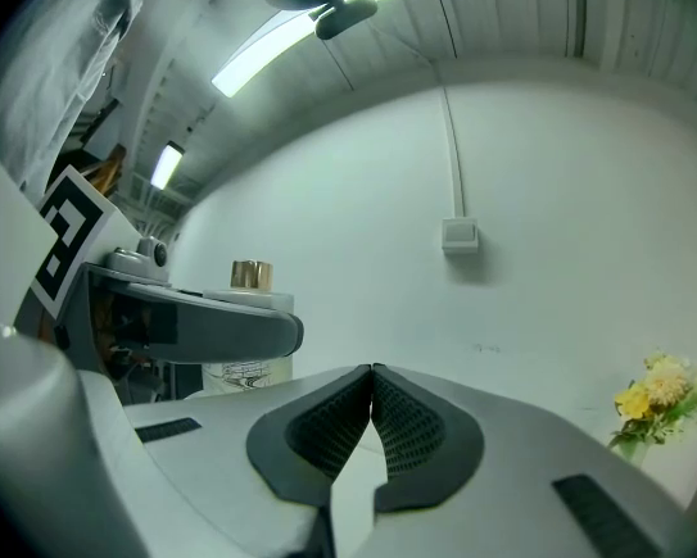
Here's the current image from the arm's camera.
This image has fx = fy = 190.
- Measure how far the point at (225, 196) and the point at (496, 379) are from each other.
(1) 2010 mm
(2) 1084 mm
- (1) 2010 mm
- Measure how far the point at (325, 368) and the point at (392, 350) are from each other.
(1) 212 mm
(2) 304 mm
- (1) 212 mm
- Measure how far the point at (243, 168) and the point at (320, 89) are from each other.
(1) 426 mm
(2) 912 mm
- (2) 912 mm
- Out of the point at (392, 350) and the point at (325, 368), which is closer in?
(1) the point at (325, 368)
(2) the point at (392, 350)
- (2) the point at (392, 350)
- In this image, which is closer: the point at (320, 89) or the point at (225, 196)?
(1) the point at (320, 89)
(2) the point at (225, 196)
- (1) the point at (320, 89)
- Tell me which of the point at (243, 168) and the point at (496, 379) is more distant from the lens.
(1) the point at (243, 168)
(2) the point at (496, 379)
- (1) the point at (243, 168)
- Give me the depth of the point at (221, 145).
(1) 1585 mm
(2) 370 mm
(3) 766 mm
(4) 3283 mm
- (1) 1585 mm
